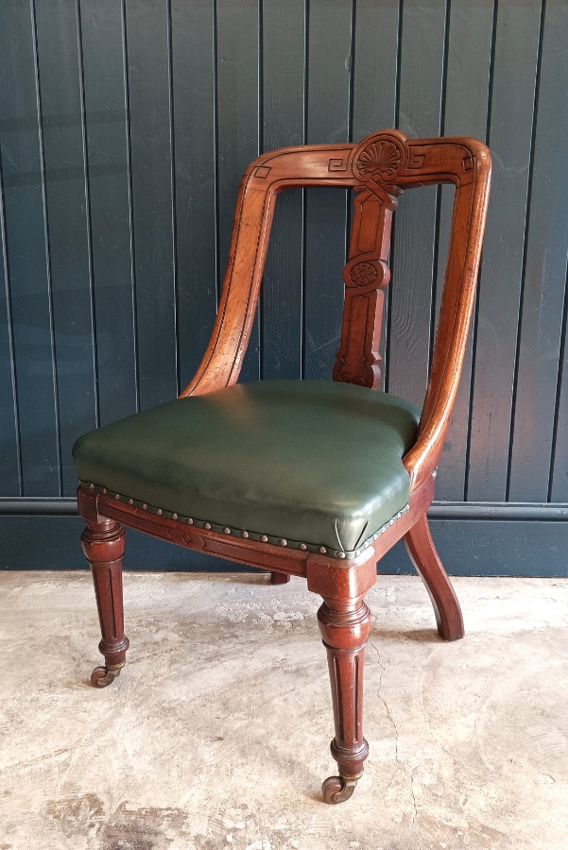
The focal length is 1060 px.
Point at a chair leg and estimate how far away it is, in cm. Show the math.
Pixel: (346, 689)
Endpoints: (344, 603), (346, 799)
Size in pixels = √((346 − 344)² + (799 − 603)²) = 196 px
True size ≈ 27.7 cm
Depth = focal length × true size ÷ size in pixels = 1060 × 27.7 ÷ 196 = 149.8 cm
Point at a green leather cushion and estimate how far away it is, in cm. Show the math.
Pixel: (263, 460)
Endpoints: (73, 454), (402, 463)
Size in pixels = √((402 − 73)² + (463 − 454)²) = 329 px
True size ≈ 48.3 cm
Depth = focal length × true size ÷ size in pixels = 1060 × 48.3 ÷ 329 = 155.6 cm
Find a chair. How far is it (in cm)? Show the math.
Pixel: (301, 433)
Endpoints: (107, 683), (400, 135)
Size in pixels = √((400 − 107)² + (683 − 135)²) = 621 px
True size ≈ 96.2 cm
Depth = focal length × true size ÷ size in pixels = 1060 × 96.2 ÷ 621 = 164.2 cm
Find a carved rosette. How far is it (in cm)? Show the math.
Pixel: (380, 160)
Endpoints: (355, 176), (402, 144)
Size in pixels = √((402 − 355)² + (176 − 144)²) = 57 px
True size ≈ 9.7 cm
Depth = focal length × true size ÷ size in pixels = 1060 × 9.7 ÷ 57 = 180.4 cm
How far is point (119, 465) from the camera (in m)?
1.618
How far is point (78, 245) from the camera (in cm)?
210.4
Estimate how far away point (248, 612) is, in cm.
205.6
